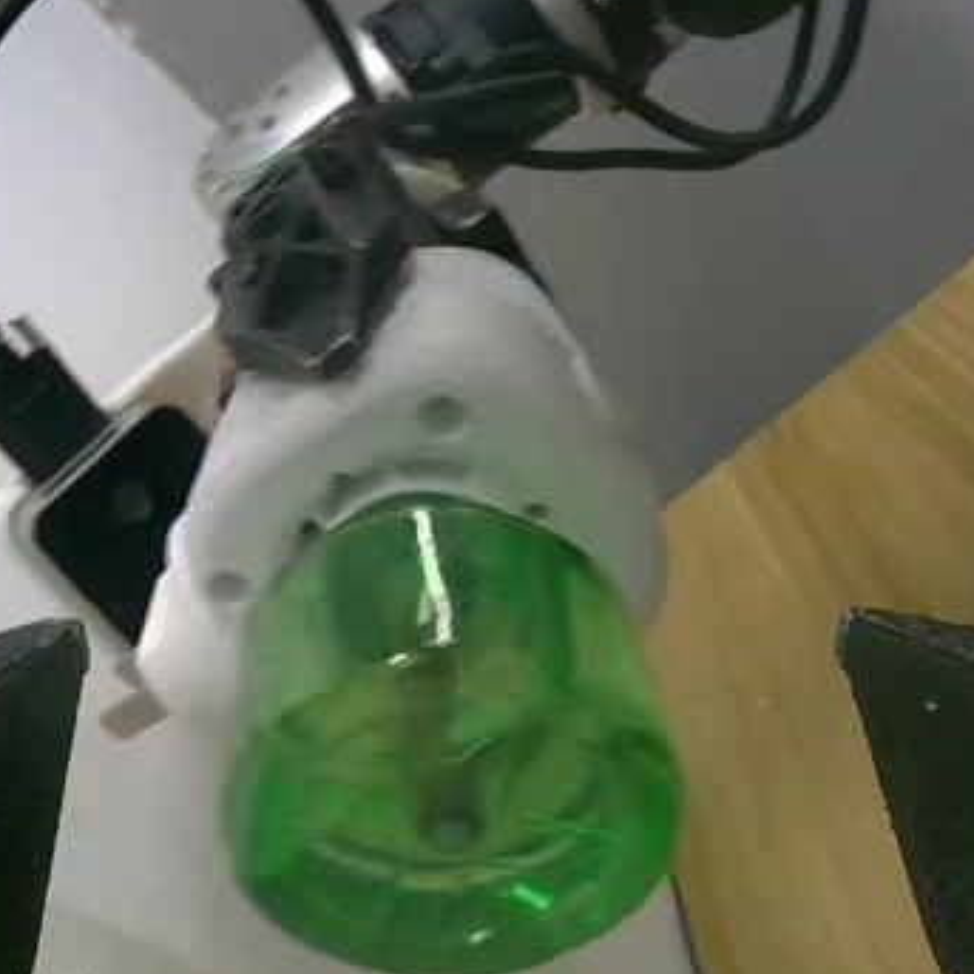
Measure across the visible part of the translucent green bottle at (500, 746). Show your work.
True size ≈ 4.3 cm
Endpoints: (247, 714), (678, 769)
Size in the image = √((678 - 247)² + (769 - 714)²) = 434 px
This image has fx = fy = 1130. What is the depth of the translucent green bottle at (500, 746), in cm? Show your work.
Distance = focal length · true size / size in the image = 1130 · 4.3 / 434 = 11.2 cm
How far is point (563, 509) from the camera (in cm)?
13.0
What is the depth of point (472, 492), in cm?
12.8
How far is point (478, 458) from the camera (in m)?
0.127
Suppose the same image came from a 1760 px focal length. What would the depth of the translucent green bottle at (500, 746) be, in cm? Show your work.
Distance = focal length · true size / size in the image = 1760 · 4.3 / 434 = 17.4 cm
